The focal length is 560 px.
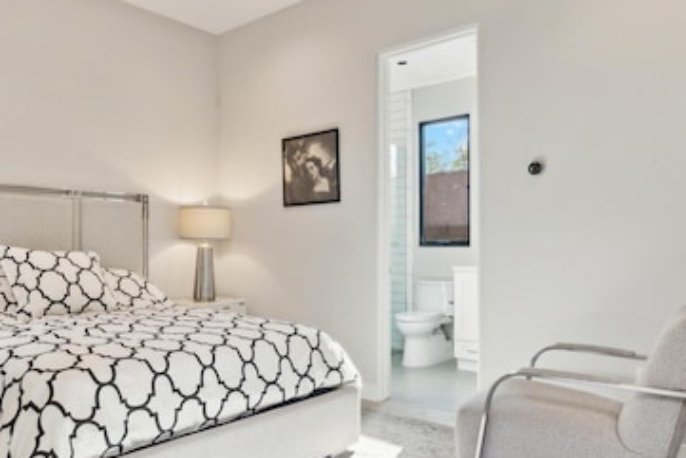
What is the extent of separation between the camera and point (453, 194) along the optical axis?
5.71m

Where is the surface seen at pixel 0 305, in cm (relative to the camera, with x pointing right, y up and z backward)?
(-204, -45, -317)

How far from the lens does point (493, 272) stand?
3466mm

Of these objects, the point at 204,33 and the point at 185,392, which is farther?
the point at 204,33

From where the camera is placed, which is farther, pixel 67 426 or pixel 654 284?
pixel 654 284

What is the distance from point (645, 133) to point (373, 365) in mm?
2228

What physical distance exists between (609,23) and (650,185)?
88 centimetres

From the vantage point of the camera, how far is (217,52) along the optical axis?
5.17 m

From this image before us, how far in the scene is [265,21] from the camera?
4775 mm

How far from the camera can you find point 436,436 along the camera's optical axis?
333cm

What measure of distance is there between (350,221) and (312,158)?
0.61 meters

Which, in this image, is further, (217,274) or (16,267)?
(217,274)

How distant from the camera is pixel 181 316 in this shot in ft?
10.4

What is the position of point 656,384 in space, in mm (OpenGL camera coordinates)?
(1116, -561, -2152)

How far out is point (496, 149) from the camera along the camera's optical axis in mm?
3485

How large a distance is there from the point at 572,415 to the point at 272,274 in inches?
110

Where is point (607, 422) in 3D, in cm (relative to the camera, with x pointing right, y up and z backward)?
(101, -75, -230)

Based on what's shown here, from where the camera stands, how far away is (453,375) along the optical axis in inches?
192

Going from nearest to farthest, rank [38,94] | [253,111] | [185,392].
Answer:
[185,392], [38,94], [253,111]

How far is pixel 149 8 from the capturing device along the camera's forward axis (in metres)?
4.56

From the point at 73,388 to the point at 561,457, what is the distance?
184 cm

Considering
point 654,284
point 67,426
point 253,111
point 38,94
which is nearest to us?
point 67,426

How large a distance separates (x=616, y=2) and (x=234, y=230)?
10.7 ft
